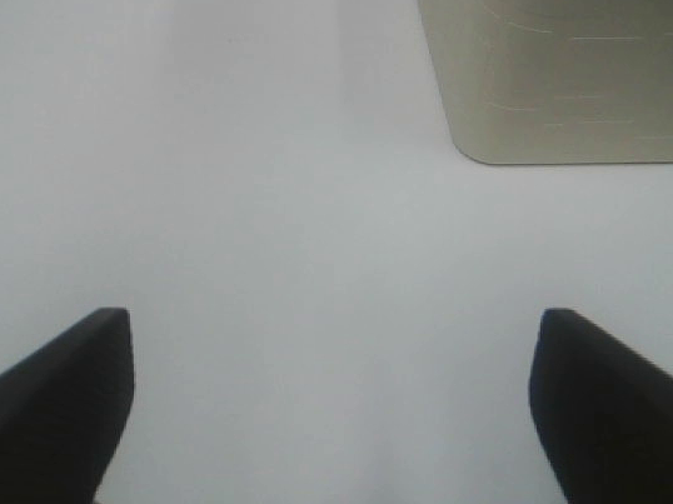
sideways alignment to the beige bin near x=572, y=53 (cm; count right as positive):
15.7
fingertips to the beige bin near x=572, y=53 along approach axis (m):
0.299
